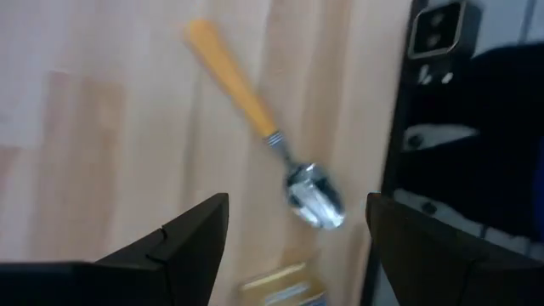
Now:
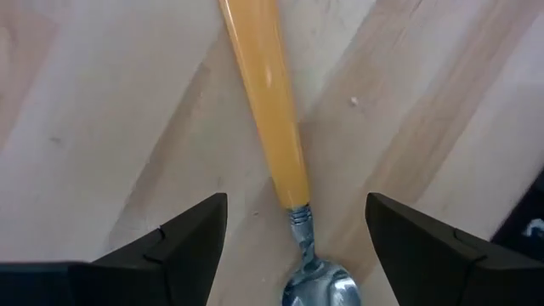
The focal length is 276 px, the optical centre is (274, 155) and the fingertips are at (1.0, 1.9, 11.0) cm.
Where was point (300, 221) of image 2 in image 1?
[276, 142]
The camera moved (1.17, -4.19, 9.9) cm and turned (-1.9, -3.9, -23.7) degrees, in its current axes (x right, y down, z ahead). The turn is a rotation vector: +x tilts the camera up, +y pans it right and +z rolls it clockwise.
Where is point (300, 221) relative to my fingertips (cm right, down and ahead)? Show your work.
Same point in image 1: (276, 142)
Lens distortion: small
With the camera's turn undone = (276, 142) rotated by (1.9, 3.9, 23.7) degrees = (301, 139)
Disparity in y = 139 - 221 = -82 px
Pixels from centre = 139 - 155 = -16 px
Depth = (focal length * move down - pixels from centre * move ahead) / disparity = (276 * (-4.19) - (-16) * 9.9) / (-82) = (-1156.44 - (-158.4)) / (-82) = -998.04 / (-82) = 12.2 cm
Right of the camera = (x - centre x) * depth / focal length = (300 - 274) * 12.2 / 276 = 1.1 cm
Down from the camera = (y - centre y) * depth / focal length = (221 - 155) * 12.2 / 276 = 2.9 cm
From the fingertips = (right, down, depth) - fingertips = (1.1, 2.9, 12.2) - (1.0, 1.9, 11.0) = (0.1, 1.0, 1.2) cm
Between the fingers? maybe
